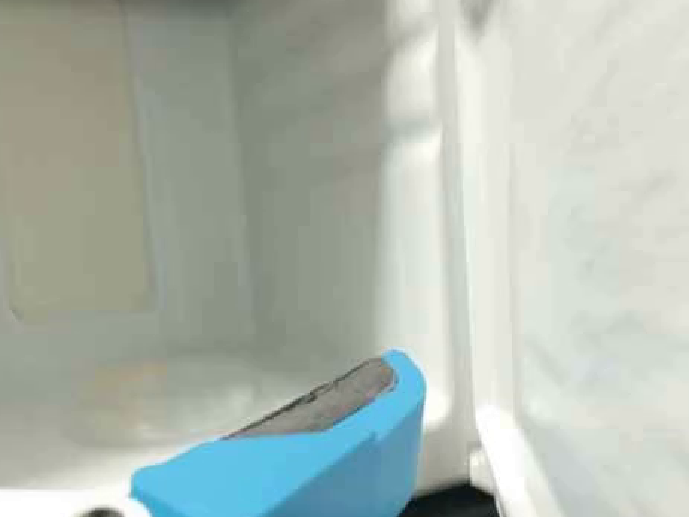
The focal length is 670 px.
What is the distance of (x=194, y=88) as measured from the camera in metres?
0.53

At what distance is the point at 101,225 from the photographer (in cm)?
50.6

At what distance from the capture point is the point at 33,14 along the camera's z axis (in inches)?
19.07

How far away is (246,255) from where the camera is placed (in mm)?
556

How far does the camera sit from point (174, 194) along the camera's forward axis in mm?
529

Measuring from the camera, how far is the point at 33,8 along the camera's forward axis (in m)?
0.48
